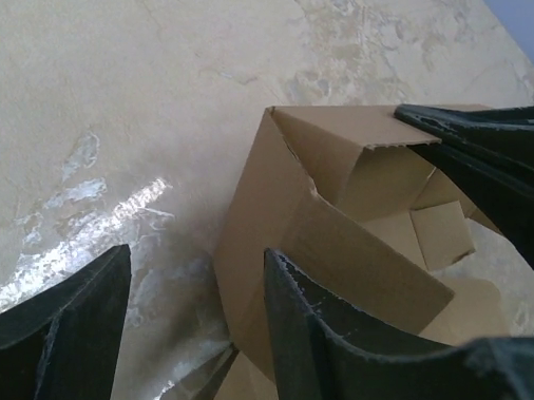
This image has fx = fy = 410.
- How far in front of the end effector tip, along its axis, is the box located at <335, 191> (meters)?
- Around 0.014 m
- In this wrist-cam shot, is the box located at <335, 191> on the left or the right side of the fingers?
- Right
